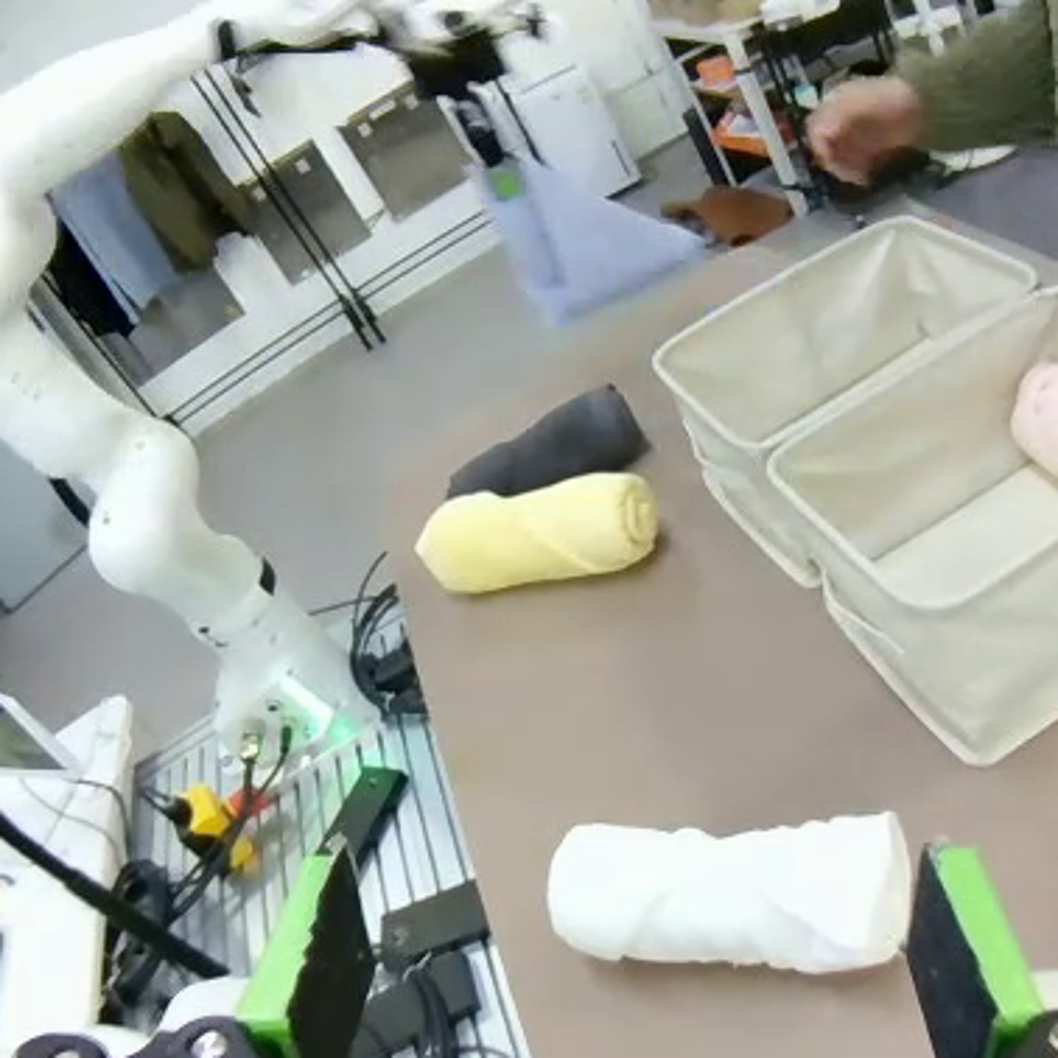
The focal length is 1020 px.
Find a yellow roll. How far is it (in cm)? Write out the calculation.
Position in the image: (589, 524)
Opposite edges: (530, 493), (544, 581)
Span in the image = sqrt((544 - 530)**2 + (581 - 493)**2) = 89 px
Actual span ~ 8.1 cm
Distance = focal length * actual span / span in the image = 1020 * 8.1 / 89 = 92.8 cm
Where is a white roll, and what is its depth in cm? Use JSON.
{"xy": [813, 897], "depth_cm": 51.6}
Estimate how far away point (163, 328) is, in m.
4.032
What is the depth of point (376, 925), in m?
0.944
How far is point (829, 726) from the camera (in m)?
0.691
